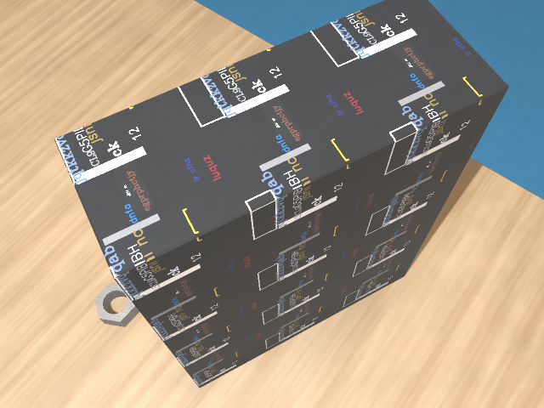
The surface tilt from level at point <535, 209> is 0°.
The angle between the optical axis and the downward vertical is 28°.
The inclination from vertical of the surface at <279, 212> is 0°.
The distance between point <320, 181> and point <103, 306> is 0.240 m.
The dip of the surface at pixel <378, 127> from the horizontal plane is 0°.
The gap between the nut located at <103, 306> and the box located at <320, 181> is 0.016 m.
